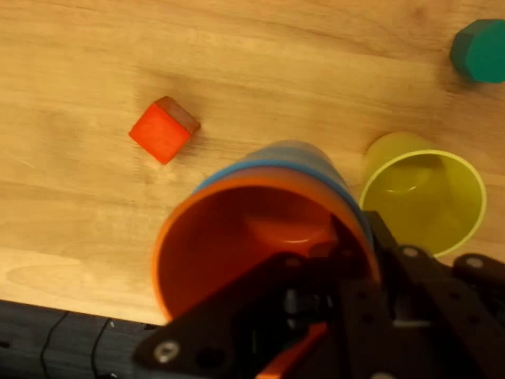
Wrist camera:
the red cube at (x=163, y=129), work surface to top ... 2.9 cm.
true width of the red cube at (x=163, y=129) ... 3.7 cm.
